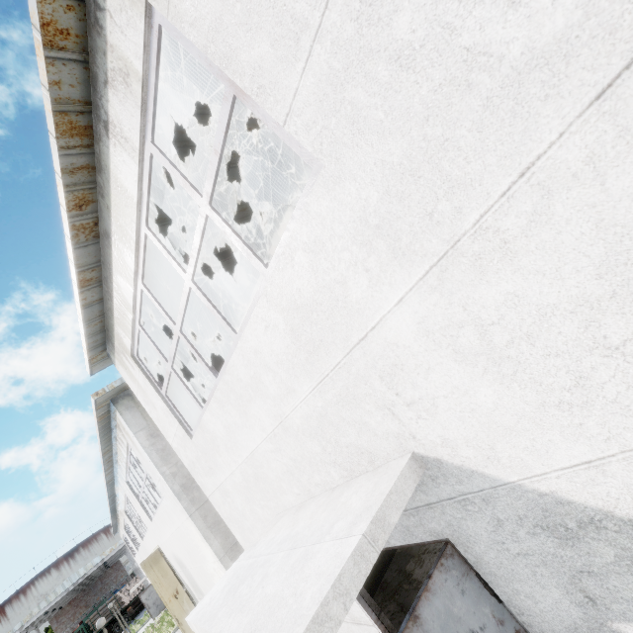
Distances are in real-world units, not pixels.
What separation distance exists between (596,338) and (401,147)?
1.36 metres

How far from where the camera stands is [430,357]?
209 centimetres

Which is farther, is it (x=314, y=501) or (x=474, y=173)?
(x=314, y=501)

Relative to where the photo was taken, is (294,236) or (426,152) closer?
(426,152)

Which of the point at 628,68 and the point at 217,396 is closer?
the point at 628,68

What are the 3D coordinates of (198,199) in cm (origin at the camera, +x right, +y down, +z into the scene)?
(-117, -116, 312)

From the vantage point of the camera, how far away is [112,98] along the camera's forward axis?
330 cm

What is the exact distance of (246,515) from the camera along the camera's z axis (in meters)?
5.55

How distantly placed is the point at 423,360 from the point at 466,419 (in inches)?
18.7

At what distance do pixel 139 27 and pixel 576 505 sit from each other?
4695 millimetres

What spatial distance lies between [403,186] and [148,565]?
57.0 feet

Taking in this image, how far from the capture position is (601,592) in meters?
1.96

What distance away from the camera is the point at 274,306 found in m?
2.91

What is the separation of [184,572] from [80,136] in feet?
51.7

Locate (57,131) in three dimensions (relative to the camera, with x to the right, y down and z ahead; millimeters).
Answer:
(-2895, -2076, 3543)

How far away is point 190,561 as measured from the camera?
1102cm

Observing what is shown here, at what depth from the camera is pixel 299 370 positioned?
3037 millimetres

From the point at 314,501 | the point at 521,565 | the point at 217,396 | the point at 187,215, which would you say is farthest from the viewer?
the point at 187,215

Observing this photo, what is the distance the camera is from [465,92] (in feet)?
4.79

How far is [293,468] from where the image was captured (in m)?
3.84

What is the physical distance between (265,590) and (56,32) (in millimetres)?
5225

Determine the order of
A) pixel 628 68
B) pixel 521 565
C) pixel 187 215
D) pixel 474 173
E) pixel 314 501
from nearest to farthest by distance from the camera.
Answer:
pixel 628 68 → pixel 474 173 → pixel 521 565 → pixel 314 501 → pixel 187 215

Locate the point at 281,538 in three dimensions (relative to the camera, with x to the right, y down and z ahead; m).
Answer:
(-0.37, 2.35, 3.35)
